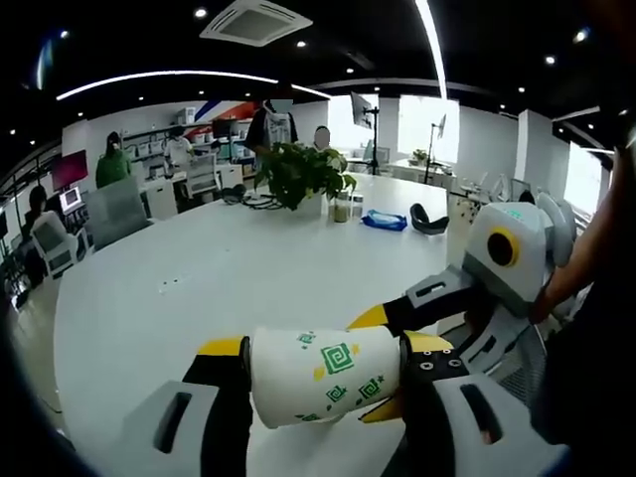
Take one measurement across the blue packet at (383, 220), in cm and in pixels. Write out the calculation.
True size ~ 17.3 cm
Endpoints: (364, 216), (407, 225)
Size in pixels = sqrt((407 - 364)**2 + (225 - 216)**2) = 44 px
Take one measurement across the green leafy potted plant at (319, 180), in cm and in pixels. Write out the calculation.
True size ~ 39.4 cm
Endpoints: (258, 172), (355, 185)
Size in pixels = sqrt((355 - 258)**2 + (185 - 172)**2) = 98 px
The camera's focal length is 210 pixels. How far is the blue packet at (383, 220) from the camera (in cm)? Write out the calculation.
Distance = focal length * true size / size in pixels = 210 * 17.3 / 44 = 82.6 cm
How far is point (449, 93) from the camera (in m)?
3.77
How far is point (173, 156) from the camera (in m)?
2.99
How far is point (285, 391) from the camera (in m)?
0.08
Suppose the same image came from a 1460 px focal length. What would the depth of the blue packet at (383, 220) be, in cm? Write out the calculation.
Distance = focal length * true size / size in pixels = 1460 * 17.3 / 44 = 574.0 cm
